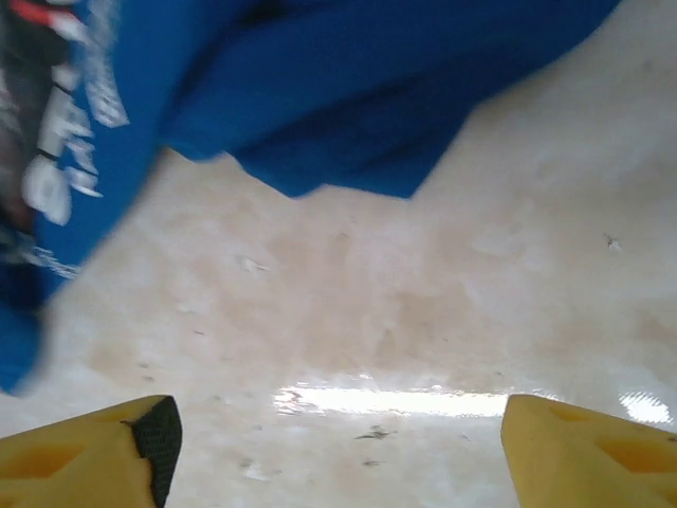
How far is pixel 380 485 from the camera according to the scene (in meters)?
0.20

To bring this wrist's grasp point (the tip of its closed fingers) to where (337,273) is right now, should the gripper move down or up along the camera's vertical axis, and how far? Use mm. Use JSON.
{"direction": "up", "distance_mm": 29}

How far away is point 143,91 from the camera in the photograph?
155mm

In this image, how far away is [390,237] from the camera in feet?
0.58

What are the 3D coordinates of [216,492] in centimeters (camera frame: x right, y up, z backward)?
(-7.1, -13.6, -24.0)

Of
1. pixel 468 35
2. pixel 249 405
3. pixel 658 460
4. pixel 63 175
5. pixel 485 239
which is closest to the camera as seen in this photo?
pixel 658 460

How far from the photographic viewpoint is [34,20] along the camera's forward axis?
19.1 cm

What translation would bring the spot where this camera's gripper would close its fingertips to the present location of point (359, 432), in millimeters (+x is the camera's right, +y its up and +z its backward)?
(9, -47, -104)

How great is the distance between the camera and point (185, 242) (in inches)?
8.52

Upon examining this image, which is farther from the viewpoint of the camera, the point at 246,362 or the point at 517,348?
the point at 246,362

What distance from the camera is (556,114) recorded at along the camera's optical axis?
0.479 feet

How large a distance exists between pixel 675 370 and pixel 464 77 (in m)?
0.13

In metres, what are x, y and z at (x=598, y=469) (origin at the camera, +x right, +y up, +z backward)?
(0.039, -0.031, -0.061)

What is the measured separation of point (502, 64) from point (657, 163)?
0.06 metres

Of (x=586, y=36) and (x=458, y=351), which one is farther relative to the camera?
(x=458, y=351)

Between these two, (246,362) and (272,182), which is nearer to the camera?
(272,182)

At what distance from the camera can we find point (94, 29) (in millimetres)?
162

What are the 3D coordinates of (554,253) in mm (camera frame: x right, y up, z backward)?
(80, 2, -154)

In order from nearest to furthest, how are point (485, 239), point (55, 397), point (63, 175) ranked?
point (485, 239)
point (63, 175)
point (55, 397)

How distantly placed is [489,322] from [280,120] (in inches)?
4.44

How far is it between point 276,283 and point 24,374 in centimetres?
20.2

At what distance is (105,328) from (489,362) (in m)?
0.22

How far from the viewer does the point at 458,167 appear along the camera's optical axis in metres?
0.16

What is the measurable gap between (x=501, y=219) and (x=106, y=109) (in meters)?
0.16

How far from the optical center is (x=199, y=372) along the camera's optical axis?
0.23 meters

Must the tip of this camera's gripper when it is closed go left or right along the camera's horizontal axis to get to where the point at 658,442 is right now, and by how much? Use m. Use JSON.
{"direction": "right", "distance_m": 0.053}

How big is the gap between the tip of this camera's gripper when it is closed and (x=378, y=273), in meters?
0.09
